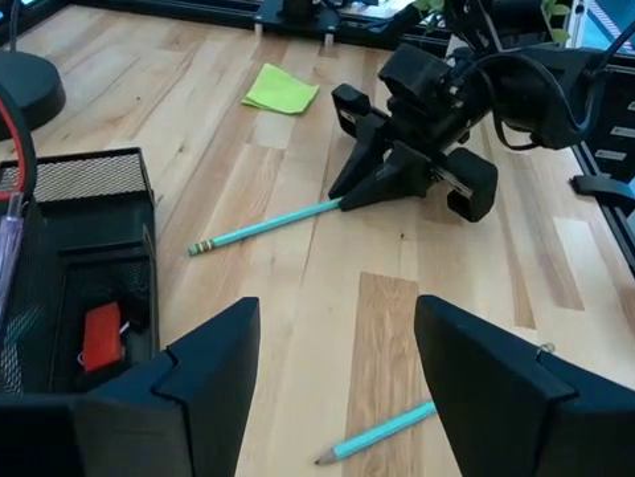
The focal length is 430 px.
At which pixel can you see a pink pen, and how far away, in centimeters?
(1,277), 18.8 centimeters

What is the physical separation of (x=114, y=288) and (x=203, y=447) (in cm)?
25.6

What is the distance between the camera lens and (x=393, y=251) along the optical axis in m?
0.364

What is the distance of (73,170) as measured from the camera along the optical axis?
0.338 metres

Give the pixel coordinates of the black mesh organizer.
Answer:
[49,292]

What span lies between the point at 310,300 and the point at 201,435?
25.7 cm

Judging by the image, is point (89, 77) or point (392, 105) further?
point (89, 77)

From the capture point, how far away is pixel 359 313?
1.035 feet

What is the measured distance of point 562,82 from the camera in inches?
13.13

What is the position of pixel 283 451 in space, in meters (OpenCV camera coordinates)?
(-0.019, 0.122, 0.243)

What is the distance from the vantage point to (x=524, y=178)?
18.11 inches

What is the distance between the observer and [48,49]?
548mm

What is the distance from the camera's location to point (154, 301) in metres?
0.264

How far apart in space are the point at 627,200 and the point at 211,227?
0.417 metres

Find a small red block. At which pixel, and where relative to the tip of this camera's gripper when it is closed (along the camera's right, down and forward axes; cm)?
[103, 330], offset (-13.9, 3.7, 15.1)

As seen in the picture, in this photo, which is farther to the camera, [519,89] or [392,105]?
[392,105]

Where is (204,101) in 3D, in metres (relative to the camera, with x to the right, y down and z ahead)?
(-0.133, -0.161, 0.498)

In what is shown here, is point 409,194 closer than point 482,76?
No

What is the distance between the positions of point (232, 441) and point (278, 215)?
0.306 meters

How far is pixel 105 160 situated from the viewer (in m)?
0.339
